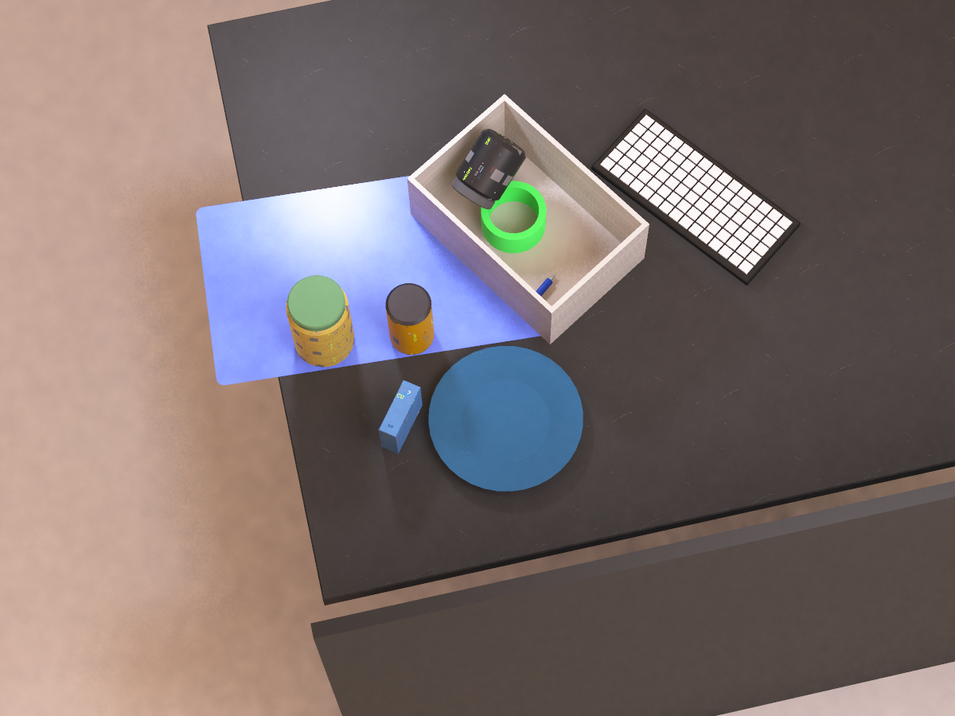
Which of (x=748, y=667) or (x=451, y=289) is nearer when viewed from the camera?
(x=451, y=289)

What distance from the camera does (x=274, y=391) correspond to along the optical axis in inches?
152.38

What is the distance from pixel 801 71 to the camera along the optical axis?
3179 mm

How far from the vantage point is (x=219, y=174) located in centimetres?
404.0

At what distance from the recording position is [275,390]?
3871mm

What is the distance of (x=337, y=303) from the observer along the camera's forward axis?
2.883m

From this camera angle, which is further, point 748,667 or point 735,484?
point 748,667

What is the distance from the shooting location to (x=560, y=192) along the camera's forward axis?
3.104 m

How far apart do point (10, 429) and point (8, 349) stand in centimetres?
16.3

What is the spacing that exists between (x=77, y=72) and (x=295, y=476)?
981 mm

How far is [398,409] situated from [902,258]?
0.798 m

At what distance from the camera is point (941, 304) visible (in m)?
3.032

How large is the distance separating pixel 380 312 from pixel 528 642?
0.564 meters

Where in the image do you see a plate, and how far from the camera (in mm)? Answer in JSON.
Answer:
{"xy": [505, 418], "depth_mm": 2971}

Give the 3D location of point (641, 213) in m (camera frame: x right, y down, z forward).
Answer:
(0.248, -0.219, 3.093)

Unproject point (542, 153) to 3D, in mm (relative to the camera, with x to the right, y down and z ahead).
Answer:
(98, -307, 3066)

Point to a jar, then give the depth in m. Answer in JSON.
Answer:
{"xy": [320, 321], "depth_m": 2.874}

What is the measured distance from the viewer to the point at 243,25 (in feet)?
10.575

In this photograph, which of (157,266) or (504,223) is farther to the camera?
(157,266)
